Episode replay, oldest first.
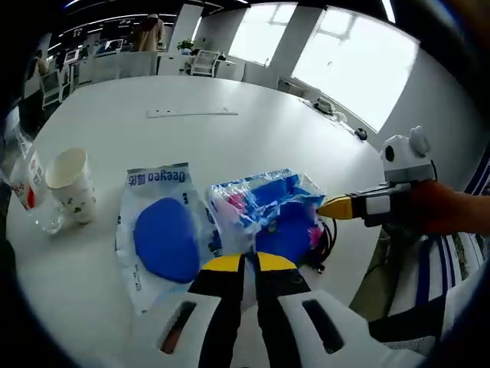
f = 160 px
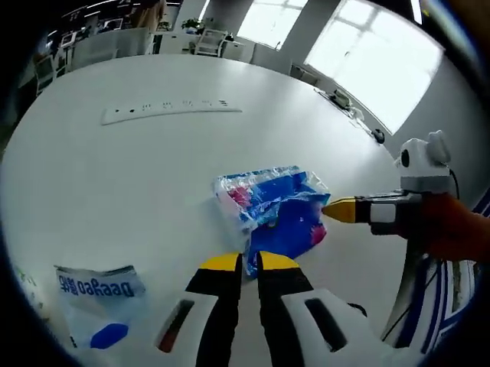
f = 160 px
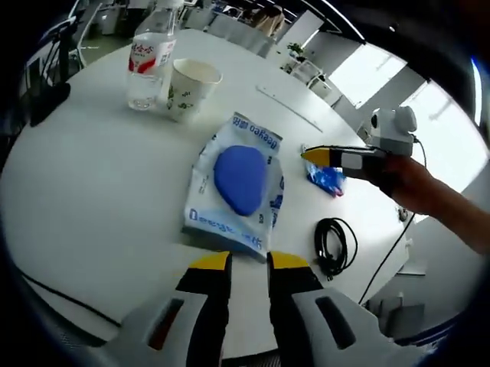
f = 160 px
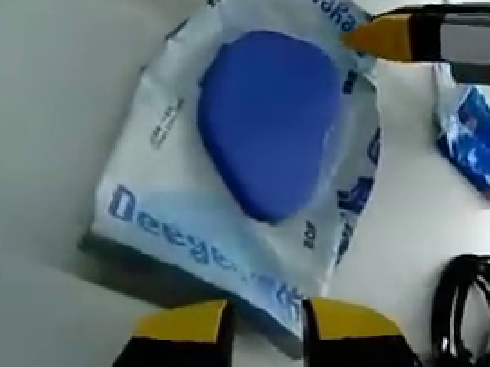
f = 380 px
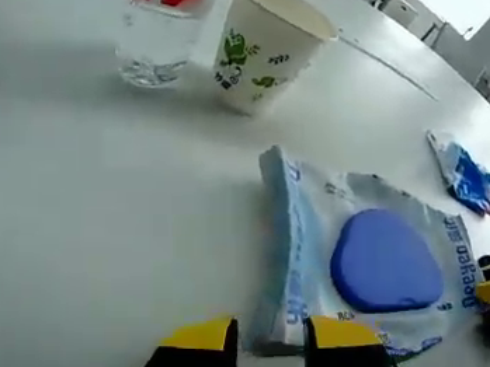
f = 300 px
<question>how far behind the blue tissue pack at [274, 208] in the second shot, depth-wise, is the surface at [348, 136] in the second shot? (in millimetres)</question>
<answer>Roughly 423 millimeters</answer>
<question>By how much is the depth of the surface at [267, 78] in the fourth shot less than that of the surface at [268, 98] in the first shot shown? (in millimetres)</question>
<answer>678 millimeters</answer>
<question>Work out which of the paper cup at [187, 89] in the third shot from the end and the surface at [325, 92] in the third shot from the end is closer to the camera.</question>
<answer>The paper cup at [187, 89] in the third shot from the end</answer>
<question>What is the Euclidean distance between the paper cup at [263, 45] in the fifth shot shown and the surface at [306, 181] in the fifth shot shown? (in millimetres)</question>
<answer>Roughly 88 millimeters</answer>
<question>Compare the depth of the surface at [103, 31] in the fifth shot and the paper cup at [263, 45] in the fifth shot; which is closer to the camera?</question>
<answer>The paper cup at [263, 45] in the fifth shot</answer>
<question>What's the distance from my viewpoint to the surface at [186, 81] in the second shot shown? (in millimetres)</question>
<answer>Roughly 347 millimeters</answer>
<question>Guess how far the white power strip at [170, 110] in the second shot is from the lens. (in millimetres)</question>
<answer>Roughly 246 millimeters</answer>
